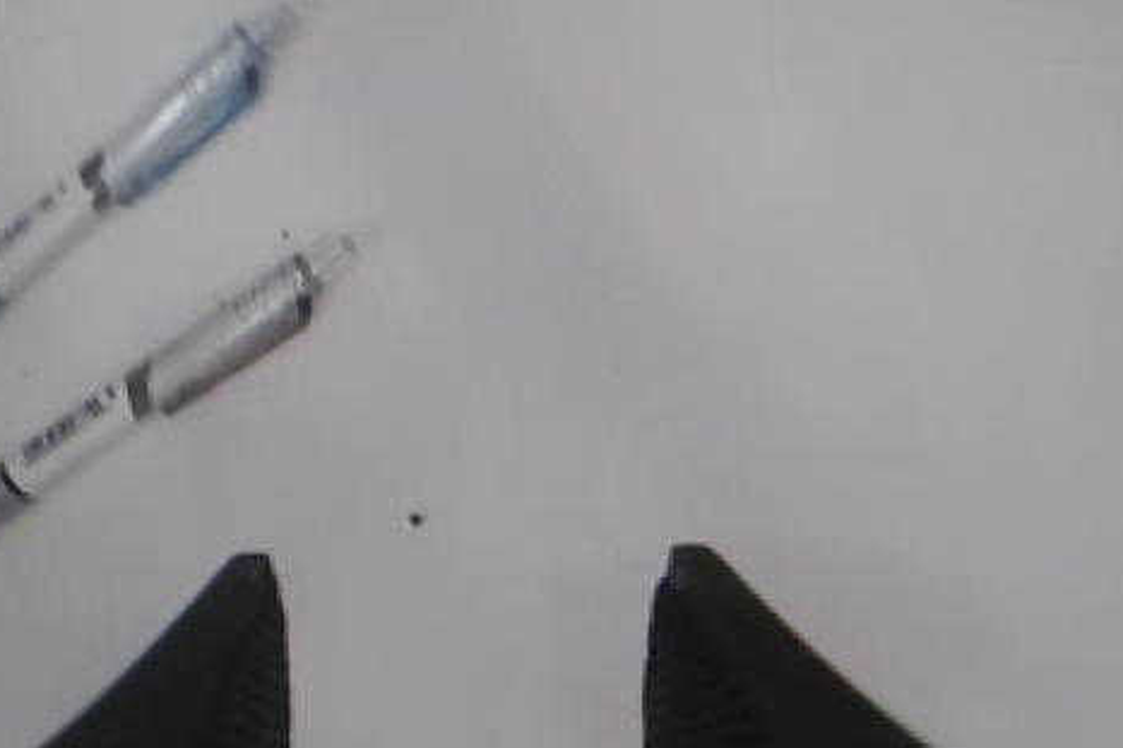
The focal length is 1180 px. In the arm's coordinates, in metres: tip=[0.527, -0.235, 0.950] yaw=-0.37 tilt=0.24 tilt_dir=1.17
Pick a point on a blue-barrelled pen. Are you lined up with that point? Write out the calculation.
Blue-barrelled pen: at (58, 220)
Spot straight below the gripper: (441, 317)
Offset right in the picture ≈ -0.087 m
Offset up in the picture ≈ 0.023 m
Picture right, in the arm's axes = (cos(yaw), sin(yaw)) = (cos(-0.37), sin(-0.37)) = (0.932, -0.362)
Picture up, in the arm's axes = (-sin(yaw), cos(yaw)) = (0.362, 0.932)
Move = offset right × picture right + offset up × picture up = -0.087 × (0.932, -0.362) + 0.023 × (0.362, 0.932) = (-0.073, 0.053) m
Target = tip + move = (0.527, -0.235) + (-0.073, 0.053) = (0.454, -0.182) m
Length of the move = √((-0.073)² + 0.053²) = 0.090 m
Lined up (within 0.02 m)? 0.090 ≥ 0.02, so no
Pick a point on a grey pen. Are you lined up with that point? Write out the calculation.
Grey pen: at (94, 419)
Spot straight below the gripper: (441, 317)
Offset right in the picture ≈ -0.078 m
Offset up in the picture ≈ -0.022 m
Picture right, in the arm's axes = (cos(yaw), sin(yaw)) = (cos(-0.37), sin(-0.37)) = (0.932, -0.362)
Picture up, in the arm's axes = (-sin(yaw), cos(yaw)) = (0.362, 0.932)
Move = offset right × picture right + offset up × picture up = -0.078 × (0.932, -0.362) + (-0.022) × (0.362, 0.932) = (-0.081, 0.008) m
Target = tip + move = (0.527, -0.235) + (-0.081, 0.008) = (0.446, -0.227) m
Length of the move = √((-0.081)² + 0.008²) = 0.081 m
Lined up (within 0.02 m)? 0.081 ≥ 0.02, so no
